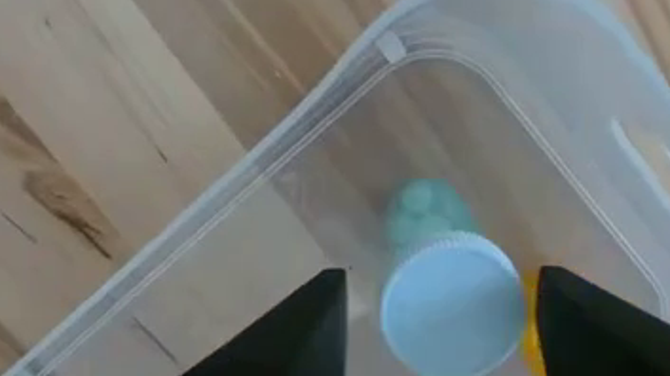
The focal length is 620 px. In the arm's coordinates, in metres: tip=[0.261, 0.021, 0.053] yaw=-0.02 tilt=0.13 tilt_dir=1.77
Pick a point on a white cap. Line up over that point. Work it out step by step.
White cap: at (452, 312)
Going straight down, the gripper lands at: (451, 289)
Error right in the picture ≈ 0.000 m
Error up in the picture ≈ -0.003 m
Picture right, in the arm's axes = (cos(yaw), sin(yaw)) = (cos(-0.02), sin(-0.02)) = (1.000, -0.020)
Picture up, in the arm's axes = (-sin(yaw), cos(yaw)) = (0.020, 1.000)
Move = error right × picture right + error up × picture up = 0.000 × (1.000, -0.020) + (-0.003) × (0.020, 1.000) = (0.000, -0.003) m
New position = tip + move = (0.261, 0.021) + (0.000, -0.003) = (0.261, 0.018) m
Distance to move = √(0.000² + (-0.003)²) = 0.003 m
Already lined up (within 0.02 m)? 0.003 < 0.02, so yes
